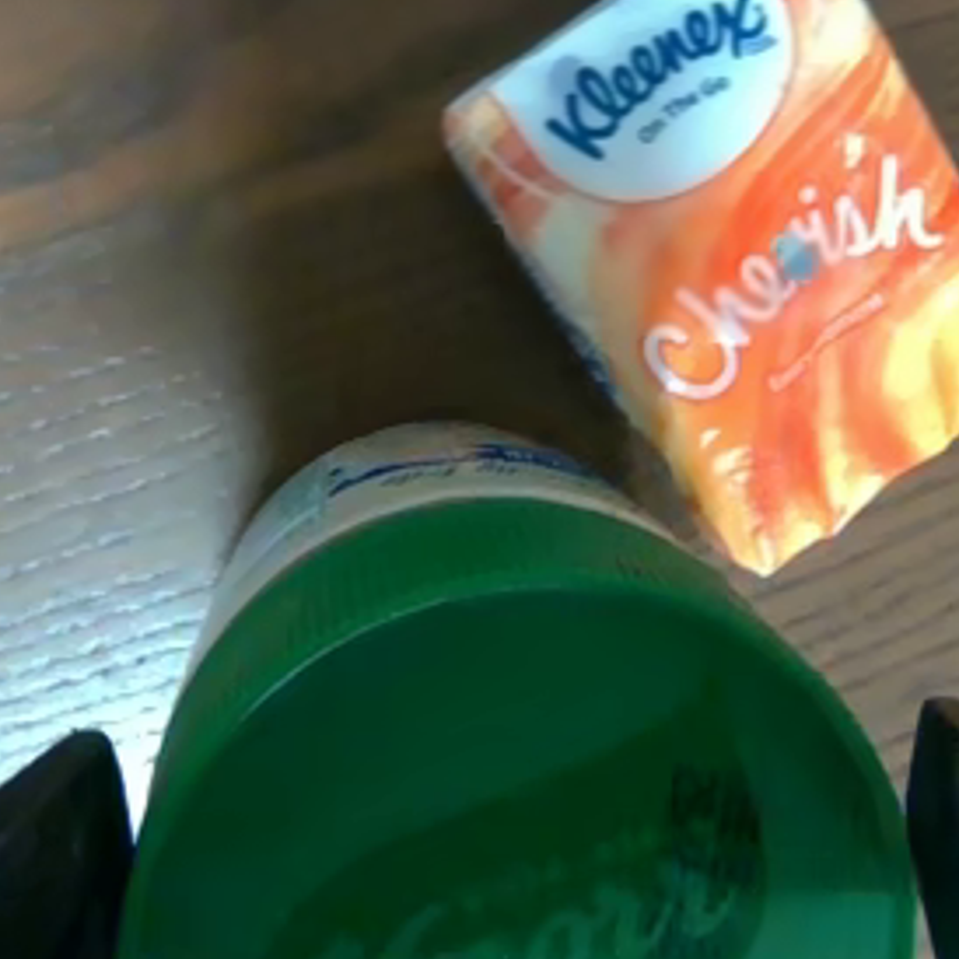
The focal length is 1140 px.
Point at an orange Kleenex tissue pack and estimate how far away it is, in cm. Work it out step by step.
Pixel: (757, 225)
Endpoints: (609, 1), (913, 467)
Apparent span = sqrt((913 - 609)^2 + (467 - 1)^2) = 556 px
Real span ≈ 7.2 cm
Depth = focal length * real span / apparent span = 1140 * 7.2 / 556 = 14.8 cm
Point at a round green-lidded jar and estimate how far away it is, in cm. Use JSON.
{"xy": [435, 652], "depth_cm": 8.6}
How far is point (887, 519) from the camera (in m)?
0.180
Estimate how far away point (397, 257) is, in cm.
16.6
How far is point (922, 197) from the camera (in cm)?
14.3
